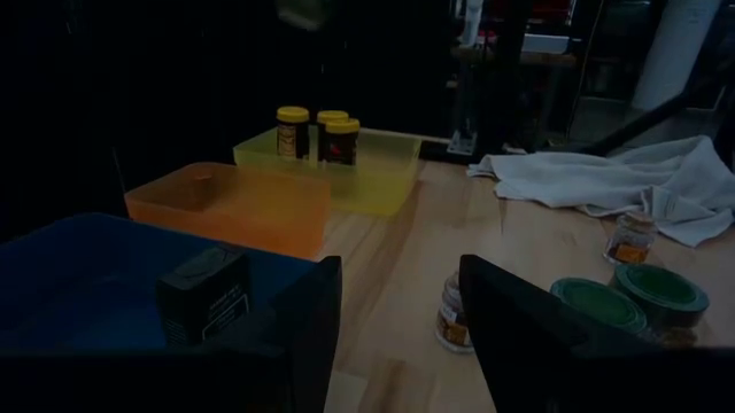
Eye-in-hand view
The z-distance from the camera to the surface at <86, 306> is 323 mm.
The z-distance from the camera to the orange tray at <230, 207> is 497 mm.
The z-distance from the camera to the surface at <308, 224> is 410 mm.
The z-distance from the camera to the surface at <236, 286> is 265 mm.
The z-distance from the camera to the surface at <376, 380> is 280 mm.
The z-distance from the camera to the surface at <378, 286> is 382 mm.
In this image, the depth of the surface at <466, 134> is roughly 852 mm.
